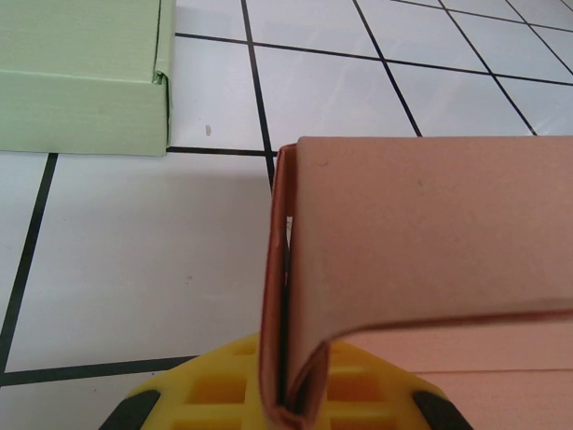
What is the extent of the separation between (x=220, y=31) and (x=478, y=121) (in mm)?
187

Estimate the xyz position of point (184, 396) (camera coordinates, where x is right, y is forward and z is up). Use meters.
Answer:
(-0.017, 0.062, -0.031)

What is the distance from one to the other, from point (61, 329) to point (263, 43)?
209 mm

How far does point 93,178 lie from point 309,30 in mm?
195

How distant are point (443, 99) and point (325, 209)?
0.738 ft

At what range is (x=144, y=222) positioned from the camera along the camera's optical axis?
154mm

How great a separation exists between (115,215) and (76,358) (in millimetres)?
57

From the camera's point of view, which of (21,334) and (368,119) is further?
(368,119)

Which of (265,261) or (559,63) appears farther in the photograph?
(559,63)

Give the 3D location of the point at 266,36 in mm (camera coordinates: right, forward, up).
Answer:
(-14, 255, 124)

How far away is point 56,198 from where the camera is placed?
0.150 m

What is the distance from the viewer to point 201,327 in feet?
0.444

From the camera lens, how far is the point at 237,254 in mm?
156

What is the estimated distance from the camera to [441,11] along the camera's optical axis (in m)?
0.349

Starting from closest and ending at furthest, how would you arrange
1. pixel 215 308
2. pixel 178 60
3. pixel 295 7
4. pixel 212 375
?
1. pixel 212 375
2. pixel 215 308
3. pixel 178 60
4. pixel 295 7

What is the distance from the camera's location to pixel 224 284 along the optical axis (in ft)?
0.481

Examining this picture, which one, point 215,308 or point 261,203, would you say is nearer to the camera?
point 215,308

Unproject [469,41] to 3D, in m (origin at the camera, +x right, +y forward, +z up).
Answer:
(0.162, 0.327, 0.154)

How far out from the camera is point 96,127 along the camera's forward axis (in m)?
0.153

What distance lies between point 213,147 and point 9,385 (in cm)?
12.4

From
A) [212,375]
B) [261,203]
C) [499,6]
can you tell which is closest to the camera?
[212,375]

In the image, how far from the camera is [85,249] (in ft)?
0.463

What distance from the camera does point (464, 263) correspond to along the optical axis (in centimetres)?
6.8
